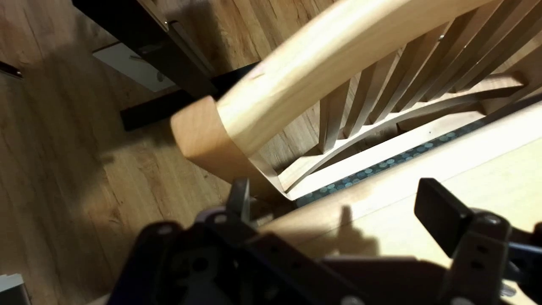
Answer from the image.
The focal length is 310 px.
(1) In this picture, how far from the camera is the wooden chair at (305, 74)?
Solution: About 17.2 centimeters
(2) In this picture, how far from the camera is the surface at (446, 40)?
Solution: About 28.6 centimeters
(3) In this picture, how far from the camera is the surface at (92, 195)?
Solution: About 106.7 centimeters
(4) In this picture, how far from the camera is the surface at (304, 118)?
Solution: About 106.4 centimeters
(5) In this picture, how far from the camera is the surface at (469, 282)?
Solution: About 7.5 centimeters
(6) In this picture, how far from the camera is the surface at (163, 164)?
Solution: About 106.4 centimeters
